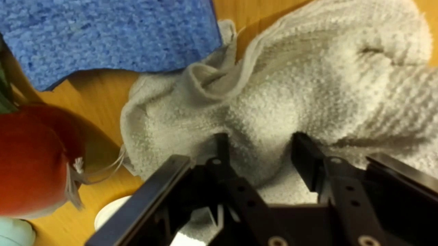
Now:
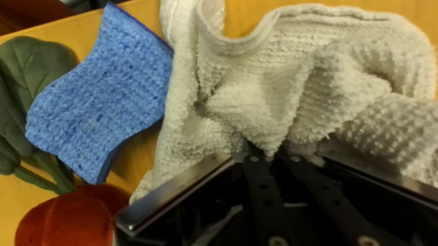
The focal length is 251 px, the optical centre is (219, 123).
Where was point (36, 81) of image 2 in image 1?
out of view
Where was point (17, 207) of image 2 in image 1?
out of view
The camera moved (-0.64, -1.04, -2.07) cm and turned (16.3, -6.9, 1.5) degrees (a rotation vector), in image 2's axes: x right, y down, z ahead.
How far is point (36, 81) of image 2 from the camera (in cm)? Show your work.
Match in image 1: out of view, so can't triangulate
Estimated depth ≈ 16.6 cm
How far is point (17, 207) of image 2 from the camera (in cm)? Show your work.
Match in image 1: out of view, so can't triangulate
Estimated depth ≈ 24.1 cm
